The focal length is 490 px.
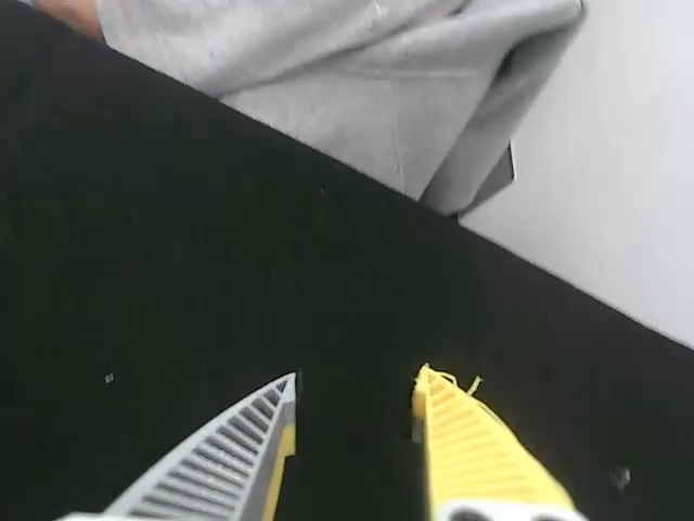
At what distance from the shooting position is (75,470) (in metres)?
0.22

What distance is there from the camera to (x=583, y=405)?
0.40 m

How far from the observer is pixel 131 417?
0.24 metres

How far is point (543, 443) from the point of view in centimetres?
36.1

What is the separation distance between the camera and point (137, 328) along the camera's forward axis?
25.7 centimetres

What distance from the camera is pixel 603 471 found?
380 millimetres

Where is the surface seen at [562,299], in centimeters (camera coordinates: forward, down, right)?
(43.1, 3.8, 19.7)

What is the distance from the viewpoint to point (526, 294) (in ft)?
1.35

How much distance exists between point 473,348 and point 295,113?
228 millimetres

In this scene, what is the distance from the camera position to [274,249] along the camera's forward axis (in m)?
0.31

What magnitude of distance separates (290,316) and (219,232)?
0.07 metres

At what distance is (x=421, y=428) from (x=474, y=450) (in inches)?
0.69

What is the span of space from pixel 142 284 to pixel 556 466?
0.31 metres

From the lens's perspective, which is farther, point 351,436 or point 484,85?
point 484,85

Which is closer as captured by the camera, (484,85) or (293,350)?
(293,350)

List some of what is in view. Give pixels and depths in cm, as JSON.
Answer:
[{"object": "grey cloth", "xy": [358, 77], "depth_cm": 39.9}]

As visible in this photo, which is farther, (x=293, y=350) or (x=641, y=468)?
(x=641, y=468)

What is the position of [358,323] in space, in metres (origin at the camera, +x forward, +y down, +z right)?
(0.322, 0.045, 0.015)
